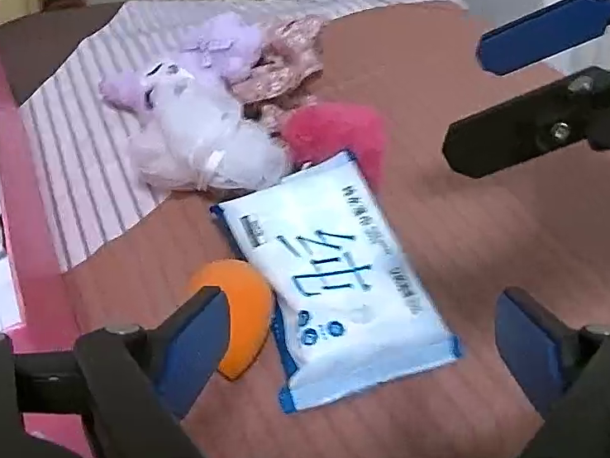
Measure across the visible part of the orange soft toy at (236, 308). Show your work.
True size: about 4.7 cm
Opposite edges: (218, 260), (255, 358)
Size in pixels = sqrt((255 - 218)^2 + (358 - 260)^2) = 105 px
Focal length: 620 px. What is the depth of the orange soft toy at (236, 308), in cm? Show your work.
Distance from the camera = focal length * true size / size in pixels = 620 * 4.7 / 105 = 27.8 cm
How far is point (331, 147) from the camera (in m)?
0.350
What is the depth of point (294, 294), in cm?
27.3
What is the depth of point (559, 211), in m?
0.351
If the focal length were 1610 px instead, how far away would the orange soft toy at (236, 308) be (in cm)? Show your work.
Distance from the camera = focal length * true size / size in pixels = 1610 * 4.7 / 105 = 72.1 cm
